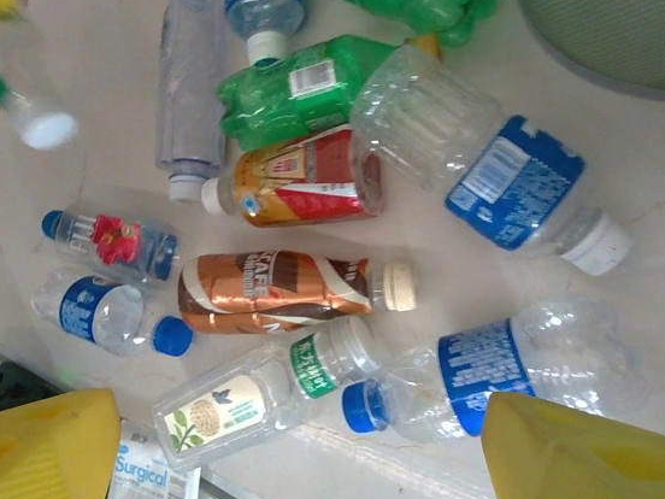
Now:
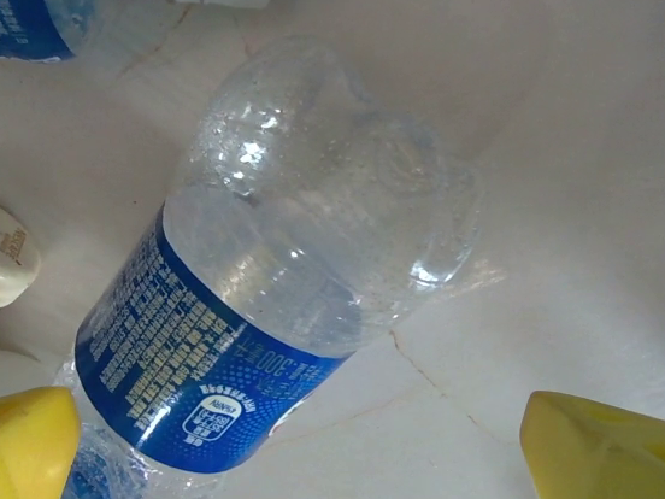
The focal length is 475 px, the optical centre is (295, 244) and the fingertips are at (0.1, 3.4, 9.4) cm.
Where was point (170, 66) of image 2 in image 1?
[530, 268]
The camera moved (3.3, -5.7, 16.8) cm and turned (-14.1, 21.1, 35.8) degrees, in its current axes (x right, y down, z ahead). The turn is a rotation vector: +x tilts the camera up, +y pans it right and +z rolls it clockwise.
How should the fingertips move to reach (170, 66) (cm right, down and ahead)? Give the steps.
Same point in image 1: (530, 268)
Lens distortion: small
Corrected for the turn = (530, 268) rotated by (14.1, -21.1, -35.8) degrees = (291, 75)
Shift in x = 291 - 170 = 121 px
Pixels from centre = 291 - 295 = -4 px
Depth = (focal length * move right - pixels from centre * move ahead) / shift = (475 * 3.3 - (-4) * 16.8) / 121 = (1567.5 - (-67.2)) / 121 = 1634.7 / 121 = 13.5 cm
Right of the camera = (x - centre x) * depth / focal length = (170 - 295) * 13.5 / 475 = -3.6 cm
Down from the camera = (y - centre y) * depth / focal length = (66 - 244) * 13.5 / 475 = -5.1 cm
Offset = (right, down, depth) - fingertips = (-3.6, -5.1, 13.5) - (0.1, 3.4, 9.4) = (-3.7, -8.5, 4.1) cm
Between the fingers? no
